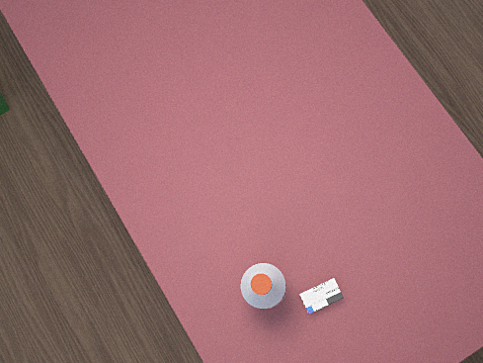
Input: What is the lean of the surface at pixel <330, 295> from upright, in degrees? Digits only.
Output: 90
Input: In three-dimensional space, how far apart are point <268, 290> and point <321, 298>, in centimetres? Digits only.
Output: 18.5
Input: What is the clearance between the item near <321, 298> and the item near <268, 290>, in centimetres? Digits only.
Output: 2.4
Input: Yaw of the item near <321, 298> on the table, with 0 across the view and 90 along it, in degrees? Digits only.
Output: 24
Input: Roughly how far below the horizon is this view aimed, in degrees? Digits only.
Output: 74
